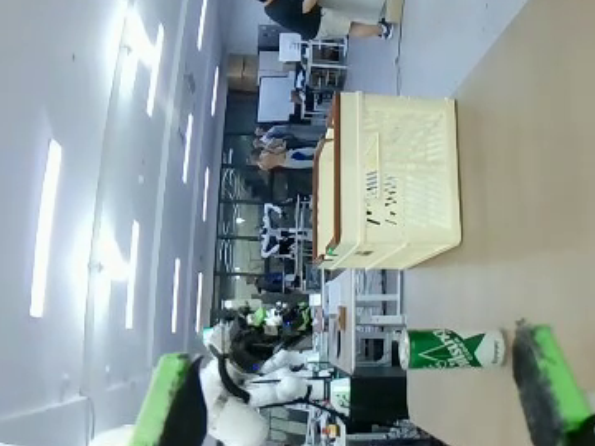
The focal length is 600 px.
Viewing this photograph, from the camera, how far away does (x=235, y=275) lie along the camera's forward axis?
4534mm

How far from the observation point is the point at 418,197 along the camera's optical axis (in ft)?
2.744

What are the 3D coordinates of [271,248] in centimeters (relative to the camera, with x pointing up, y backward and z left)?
(-19.6, -457.9, 19.8)

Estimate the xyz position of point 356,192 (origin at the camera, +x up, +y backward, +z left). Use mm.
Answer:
(42, -829, -81)

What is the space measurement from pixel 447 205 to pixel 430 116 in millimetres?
137

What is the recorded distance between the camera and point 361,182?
83.1 cm

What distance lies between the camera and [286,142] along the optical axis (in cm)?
445.3

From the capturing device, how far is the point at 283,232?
4.585 m

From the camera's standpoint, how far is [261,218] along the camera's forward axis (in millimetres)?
4560

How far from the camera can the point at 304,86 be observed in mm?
4428

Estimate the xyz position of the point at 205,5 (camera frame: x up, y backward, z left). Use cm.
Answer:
(163.8, -434.2, 72.3)

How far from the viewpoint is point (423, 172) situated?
84.5 centimetres

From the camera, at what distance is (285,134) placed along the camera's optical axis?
445.3 centimetres
